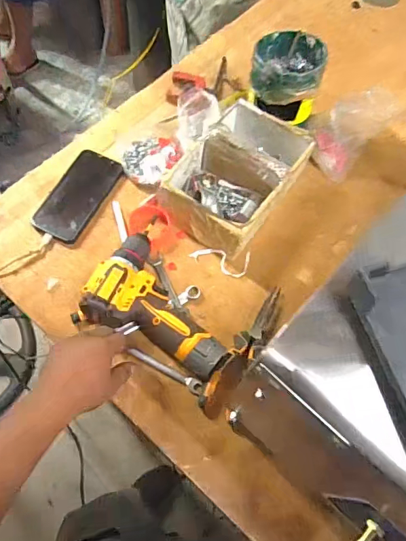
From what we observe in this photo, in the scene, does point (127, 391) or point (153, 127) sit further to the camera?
point (153, 127)

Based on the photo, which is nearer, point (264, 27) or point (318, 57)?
point (318, 57)

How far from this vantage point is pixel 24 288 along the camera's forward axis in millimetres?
638

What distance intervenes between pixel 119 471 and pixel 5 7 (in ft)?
5.794

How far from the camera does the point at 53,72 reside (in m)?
1.903

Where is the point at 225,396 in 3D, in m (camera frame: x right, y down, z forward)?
(0.029, 0.168, 0.562)

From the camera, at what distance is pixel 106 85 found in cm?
175.9

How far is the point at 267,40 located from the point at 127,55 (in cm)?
117.0

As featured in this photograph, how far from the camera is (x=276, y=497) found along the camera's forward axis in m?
0.533

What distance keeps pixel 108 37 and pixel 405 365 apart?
5.786ft

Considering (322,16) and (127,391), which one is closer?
(127,391)

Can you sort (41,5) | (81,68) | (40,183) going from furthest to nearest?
(81,68), (41,5), (40,183)

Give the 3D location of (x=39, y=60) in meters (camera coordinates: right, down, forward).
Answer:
(-0.710, -0.899, 1.857)

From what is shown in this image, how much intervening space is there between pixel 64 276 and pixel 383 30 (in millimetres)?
797

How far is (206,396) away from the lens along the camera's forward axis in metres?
0.562

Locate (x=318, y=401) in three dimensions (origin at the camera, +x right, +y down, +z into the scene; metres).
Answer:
(0.081, 0.093, 0.304)

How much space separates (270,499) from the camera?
53.3 cm

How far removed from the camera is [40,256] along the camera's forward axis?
2.136 ft

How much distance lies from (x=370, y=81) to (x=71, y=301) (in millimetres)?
715

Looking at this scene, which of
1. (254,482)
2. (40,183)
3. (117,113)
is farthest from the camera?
(117,113)

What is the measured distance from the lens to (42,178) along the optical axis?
704 mm

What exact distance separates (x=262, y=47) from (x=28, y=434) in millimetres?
656

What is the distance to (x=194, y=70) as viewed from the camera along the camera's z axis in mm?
827
